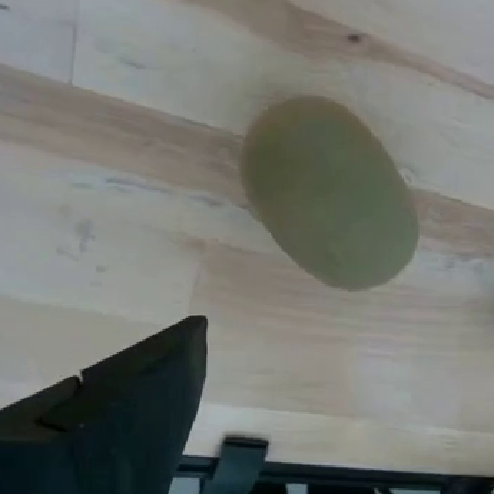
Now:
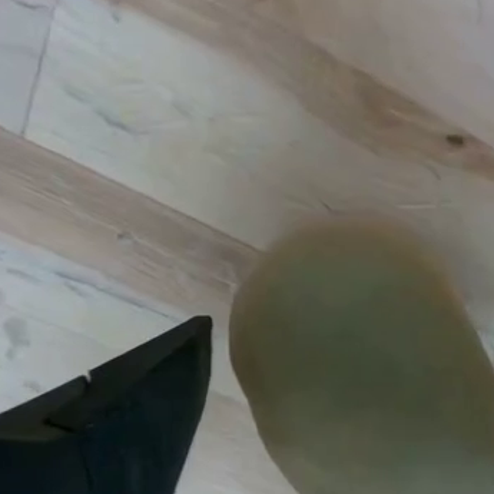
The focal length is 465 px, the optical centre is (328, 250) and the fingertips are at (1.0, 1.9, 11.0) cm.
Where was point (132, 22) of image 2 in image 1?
out of view
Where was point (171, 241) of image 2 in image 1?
[181, 141]
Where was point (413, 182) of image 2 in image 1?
[332, 71]
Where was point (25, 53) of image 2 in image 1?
[63, 25]
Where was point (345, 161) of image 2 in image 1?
[287, 64]
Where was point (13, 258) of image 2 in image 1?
[76, 175]
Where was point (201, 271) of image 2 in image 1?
[205, 159]
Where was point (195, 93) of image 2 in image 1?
[181, 34]
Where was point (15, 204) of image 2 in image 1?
[70, 134]
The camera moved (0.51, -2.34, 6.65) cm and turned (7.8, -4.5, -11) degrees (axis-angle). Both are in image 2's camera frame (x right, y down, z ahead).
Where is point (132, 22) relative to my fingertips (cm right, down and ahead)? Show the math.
Match in image 1: out of view, so can't triangulate
Depth by eye ≈ 9.7 cm
Right of the camera = (x − centre x) × depth ÷ focal length = (132 − 328) × 9.7 ÷ 465 = -4.1 cm
Down from the camera = (y − centre y) × depth ÷ focal length = (22 − 250) × 9.7 ÷ 465 = -4.8 cm
Offset = (right, down, depth) − fingertips = (-4.1, -4.8, 9.7) − (1.0, 1.9, 11.0) = (-5.1, -6.7, -1.3) cm
Between the fingers? no
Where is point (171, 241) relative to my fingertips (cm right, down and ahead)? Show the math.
Match in image 1: (181, 141)
Lens distortion: small
With the camera's turn undone = (181, 141) rotated by (-7.8, 4.5, 11) degrees = (240, 186)
Parallax in x = 240 − 171 = 69 px
Pixels from centre = 240 − 328 = -88 px
Depth = (focal length × move right − pixels from centre × move ahead) ÷ parallax = (465 × 0.51 − (-88) × 6.65) ÷ 69 = (237.15 − (-585.2)) ÷ 69 = 822.35 ÷ 69 = 11.9 cm
Right of the camera = (x − centre x) × depth ÷ focal length = (171 − 328) × 11.9 ÷ 465 = -4.0 cm
Down from the camera = (y − centre y) × depth ÷ focal length = (241 − 250) × 11.9 ÷ 465 = -0.2 cm
Offset = (right, down, depth) − fingertips = (-4.0, -0.2, 11.9) − (1.0, 1.9, 11.0) = (-5.0, -2.1, 0.9) cm
Between the fingers? no
